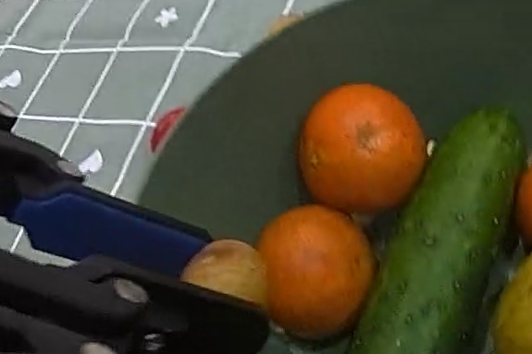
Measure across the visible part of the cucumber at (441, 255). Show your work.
Actual span ~ 3.4 cm
Endpoints: (392, 237), (490, 274)
Apparent span = sqrt((490 - 392)**2 + (274 - 237)**2) = 105 px
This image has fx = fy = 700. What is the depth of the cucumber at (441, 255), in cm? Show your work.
Distance = focal length * actual span / apparent span = 700 * 3.4 / 105 = 22.7 cm
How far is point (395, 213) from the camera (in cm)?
24.4
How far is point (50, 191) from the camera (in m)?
0.15
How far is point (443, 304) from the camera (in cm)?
21.5
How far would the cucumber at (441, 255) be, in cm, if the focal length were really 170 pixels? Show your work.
Distance = focal length * actual span / apparent span = 170 * 3.4 / 105 = 5.5 cm
